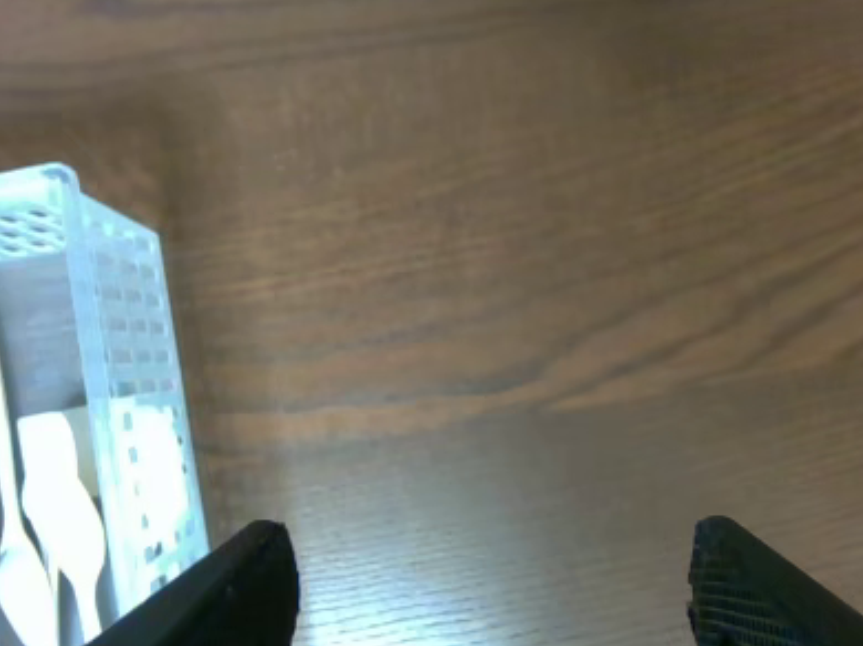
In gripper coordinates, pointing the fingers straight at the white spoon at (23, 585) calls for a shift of 0.220 meters left and 0.189 meters down.
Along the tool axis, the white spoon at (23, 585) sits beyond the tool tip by 0.182 meters.
